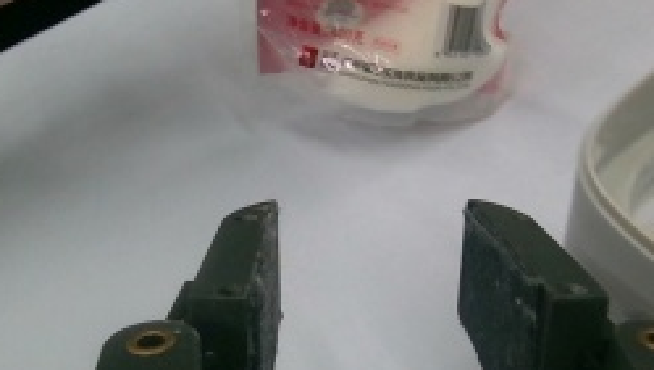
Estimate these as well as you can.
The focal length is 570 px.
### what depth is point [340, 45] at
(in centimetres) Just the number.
24.9

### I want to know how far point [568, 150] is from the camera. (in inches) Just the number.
9.4

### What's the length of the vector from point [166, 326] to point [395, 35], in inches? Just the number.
7.3

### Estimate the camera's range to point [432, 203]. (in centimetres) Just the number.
23.8

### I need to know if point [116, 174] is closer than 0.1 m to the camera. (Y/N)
N.

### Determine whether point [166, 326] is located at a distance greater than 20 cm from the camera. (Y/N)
N.

